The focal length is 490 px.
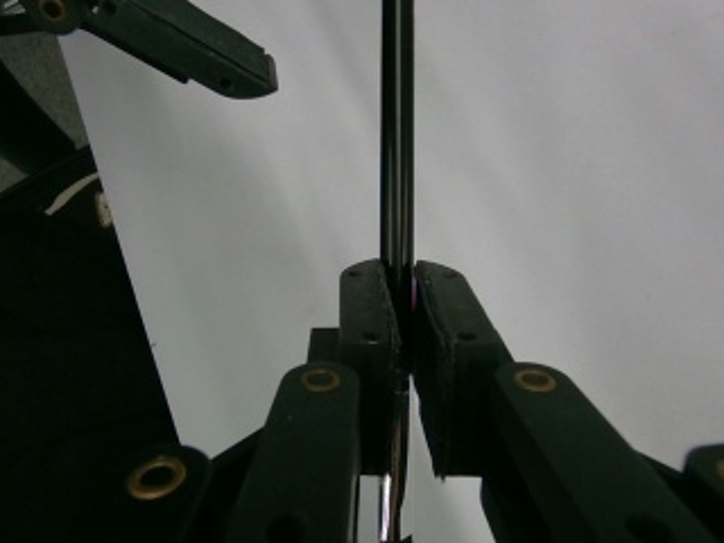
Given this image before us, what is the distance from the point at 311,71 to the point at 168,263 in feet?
0.370

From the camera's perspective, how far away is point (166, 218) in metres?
0.228

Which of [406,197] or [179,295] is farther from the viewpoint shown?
[179,295]

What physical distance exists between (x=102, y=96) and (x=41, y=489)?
7.46 inches

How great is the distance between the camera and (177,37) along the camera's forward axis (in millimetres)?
111

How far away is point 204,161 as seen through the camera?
23.2cm

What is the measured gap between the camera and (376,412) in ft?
0.252

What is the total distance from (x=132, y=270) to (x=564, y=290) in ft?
0.622

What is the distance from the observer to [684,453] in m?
0.178

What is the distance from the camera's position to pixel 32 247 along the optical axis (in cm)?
27.2

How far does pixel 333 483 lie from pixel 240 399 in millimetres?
164

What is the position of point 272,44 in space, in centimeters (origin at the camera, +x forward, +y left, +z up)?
(24.1, 4.4, 11.2)

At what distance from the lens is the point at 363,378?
7.5 cm

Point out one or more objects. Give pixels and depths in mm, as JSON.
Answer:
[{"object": "black pen", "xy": [397, 136], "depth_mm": 89}]

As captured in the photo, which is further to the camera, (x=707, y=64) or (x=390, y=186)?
(x=707, y=64)

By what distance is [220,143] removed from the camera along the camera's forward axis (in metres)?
0.233

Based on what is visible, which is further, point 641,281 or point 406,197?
point 641,281

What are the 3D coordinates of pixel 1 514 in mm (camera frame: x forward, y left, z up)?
(210, 156, -106)
